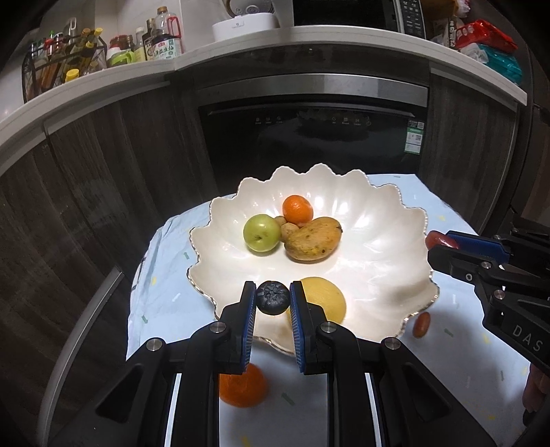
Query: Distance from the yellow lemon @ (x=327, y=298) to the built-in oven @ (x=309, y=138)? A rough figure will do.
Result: Straight line: 43 cm.
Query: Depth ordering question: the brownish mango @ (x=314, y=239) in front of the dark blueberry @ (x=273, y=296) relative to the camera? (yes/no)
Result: No.
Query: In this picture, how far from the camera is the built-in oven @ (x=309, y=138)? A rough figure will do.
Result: 48 cm from the camera.
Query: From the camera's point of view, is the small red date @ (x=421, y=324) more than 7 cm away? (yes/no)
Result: Yes.
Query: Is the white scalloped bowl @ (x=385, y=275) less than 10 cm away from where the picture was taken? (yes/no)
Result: No.
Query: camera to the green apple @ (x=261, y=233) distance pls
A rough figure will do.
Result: It's about 26 cm away.
